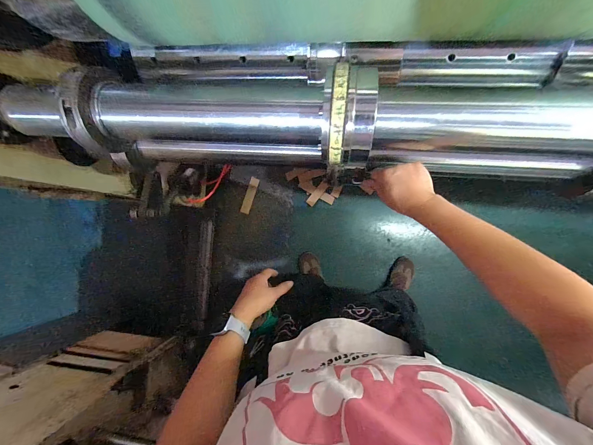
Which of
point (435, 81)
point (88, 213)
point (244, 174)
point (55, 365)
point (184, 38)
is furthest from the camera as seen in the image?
point (244, 174)

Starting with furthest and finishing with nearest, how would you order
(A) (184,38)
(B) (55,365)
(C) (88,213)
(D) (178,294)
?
(D) (178,294) > (B) (55,365) > (C) (88,213) > (A) (184,38)

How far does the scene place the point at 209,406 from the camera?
37.1 centimetres

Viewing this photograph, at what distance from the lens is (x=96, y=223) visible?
773 millimetres

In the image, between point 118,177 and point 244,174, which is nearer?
point 118,177

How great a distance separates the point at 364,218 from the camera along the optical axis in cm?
127.7

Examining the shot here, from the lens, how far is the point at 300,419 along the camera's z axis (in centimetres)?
21.6

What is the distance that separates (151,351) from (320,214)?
0.901 m

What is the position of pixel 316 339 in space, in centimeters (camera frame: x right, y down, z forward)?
(2.9, 17.2, 39.9)

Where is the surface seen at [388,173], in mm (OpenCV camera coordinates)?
(147, -79, 440)

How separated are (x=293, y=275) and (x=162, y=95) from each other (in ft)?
3.228

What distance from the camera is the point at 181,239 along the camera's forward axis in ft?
3.793

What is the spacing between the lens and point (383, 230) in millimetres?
1272

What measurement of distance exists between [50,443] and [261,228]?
945 mm

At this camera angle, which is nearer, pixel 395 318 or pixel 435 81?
pixel 435 81

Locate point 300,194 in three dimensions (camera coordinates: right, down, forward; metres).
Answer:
(0.019, -0.136, 1.313)

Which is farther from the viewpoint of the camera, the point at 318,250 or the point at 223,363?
the point at 318,250

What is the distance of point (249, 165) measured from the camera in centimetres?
125.9

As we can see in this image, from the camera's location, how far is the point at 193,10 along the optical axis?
38.1cm

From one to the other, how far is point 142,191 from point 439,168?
0.787 m

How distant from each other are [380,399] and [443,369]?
0.075m

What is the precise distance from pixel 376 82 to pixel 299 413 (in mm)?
366

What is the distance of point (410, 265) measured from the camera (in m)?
1.232
